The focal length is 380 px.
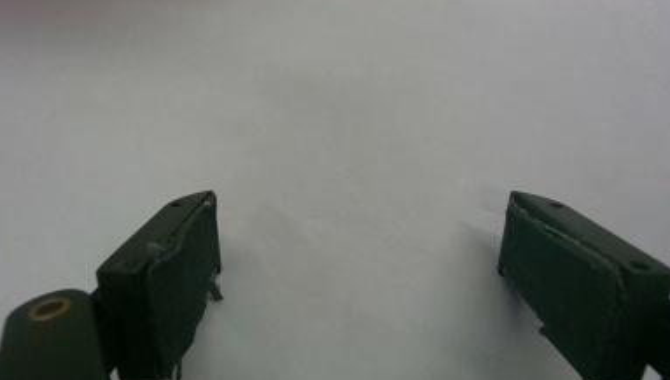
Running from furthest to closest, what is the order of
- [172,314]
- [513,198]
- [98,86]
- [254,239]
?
[98,86] > [254,239] > [513,198] > [172,314]

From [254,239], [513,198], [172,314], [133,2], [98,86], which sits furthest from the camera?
[133,2]

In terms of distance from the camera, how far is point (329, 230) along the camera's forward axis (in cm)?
11.2

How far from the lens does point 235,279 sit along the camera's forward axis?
0.343 feet

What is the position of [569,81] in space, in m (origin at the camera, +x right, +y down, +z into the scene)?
(0.086, -0.040, 0.141)

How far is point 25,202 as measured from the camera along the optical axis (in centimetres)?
11.4

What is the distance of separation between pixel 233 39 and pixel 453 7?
0.301ft

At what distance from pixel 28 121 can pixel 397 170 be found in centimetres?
12.6

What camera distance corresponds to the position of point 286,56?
144 mm

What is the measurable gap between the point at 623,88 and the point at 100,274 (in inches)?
6.76

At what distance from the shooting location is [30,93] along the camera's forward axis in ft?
0.44

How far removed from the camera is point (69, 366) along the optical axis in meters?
0.05

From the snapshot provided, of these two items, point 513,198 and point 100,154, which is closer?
point 513,198

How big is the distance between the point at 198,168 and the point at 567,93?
0.433ft

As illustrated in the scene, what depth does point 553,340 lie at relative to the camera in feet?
0.24

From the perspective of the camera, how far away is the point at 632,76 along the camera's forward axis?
14.3cm

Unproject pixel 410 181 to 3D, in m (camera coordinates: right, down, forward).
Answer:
(0.024, -0.003, 0.120)

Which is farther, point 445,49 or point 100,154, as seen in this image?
point 445,49

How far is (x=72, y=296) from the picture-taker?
0.06 m

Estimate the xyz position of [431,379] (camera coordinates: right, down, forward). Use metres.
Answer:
(0.024, 0.047, 0.094)

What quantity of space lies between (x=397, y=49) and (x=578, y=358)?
117 millimetres

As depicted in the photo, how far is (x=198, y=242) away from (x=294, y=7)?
11.8cm

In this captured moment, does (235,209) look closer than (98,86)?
Yes
